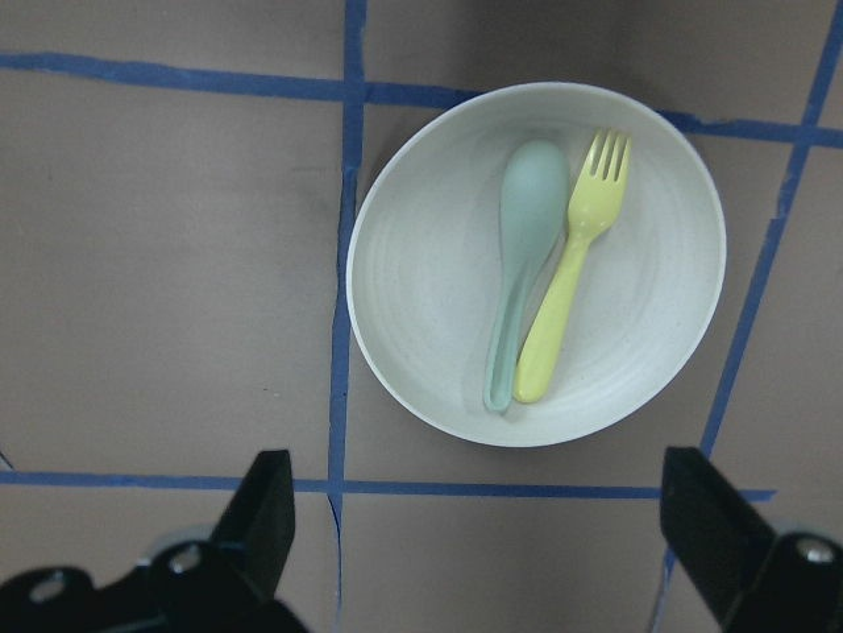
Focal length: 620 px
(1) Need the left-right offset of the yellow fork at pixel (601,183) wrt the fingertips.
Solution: 7.0cm right
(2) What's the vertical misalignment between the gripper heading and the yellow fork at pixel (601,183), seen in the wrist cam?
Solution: 7.1cm up
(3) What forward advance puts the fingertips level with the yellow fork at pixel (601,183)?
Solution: roughly 17.1cm
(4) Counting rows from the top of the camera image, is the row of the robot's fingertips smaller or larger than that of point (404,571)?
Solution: smaller
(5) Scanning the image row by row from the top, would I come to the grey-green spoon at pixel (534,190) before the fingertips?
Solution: yes
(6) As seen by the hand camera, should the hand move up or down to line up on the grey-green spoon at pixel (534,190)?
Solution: up
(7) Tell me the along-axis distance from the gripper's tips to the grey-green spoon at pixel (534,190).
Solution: roughly 17.4cm
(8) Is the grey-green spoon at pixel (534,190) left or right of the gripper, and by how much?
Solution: 3.7cm right
